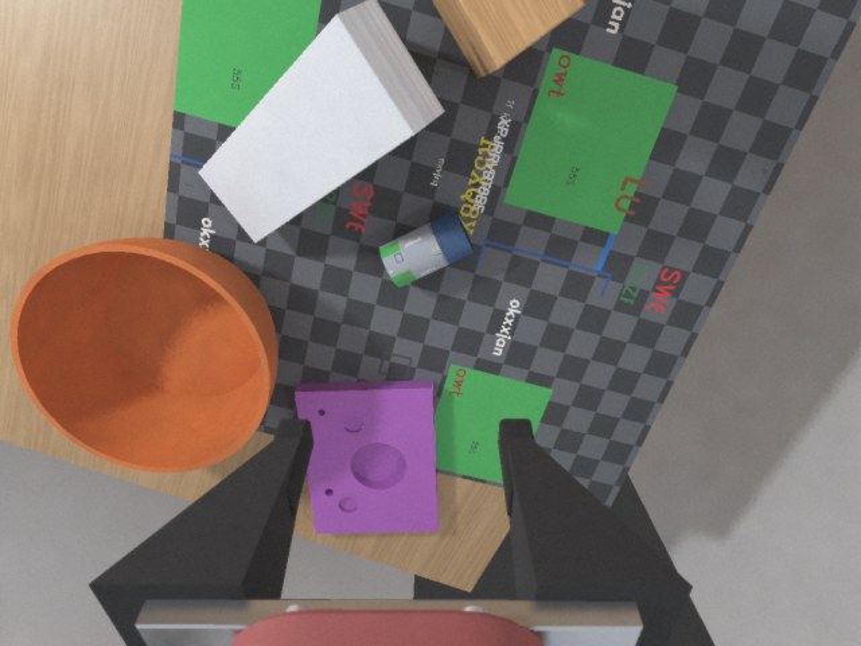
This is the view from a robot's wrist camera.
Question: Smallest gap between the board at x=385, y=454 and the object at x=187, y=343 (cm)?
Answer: 2.3

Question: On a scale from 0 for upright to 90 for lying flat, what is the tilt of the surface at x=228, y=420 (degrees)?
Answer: 16

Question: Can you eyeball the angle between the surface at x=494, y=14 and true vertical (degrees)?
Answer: 90

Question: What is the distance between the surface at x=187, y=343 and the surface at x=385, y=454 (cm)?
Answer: 19.0

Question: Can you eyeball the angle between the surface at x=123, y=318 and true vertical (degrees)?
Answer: 90

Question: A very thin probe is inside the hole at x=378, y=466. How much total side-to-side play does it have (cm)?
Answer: 4.9

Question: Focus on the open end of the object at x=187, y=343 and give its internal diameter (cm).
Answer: 16.4

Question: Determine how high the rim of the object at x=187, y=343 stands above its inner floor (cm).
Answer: 7.2

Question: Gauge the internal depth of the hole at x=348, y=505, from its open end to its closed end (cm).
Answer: 0.4

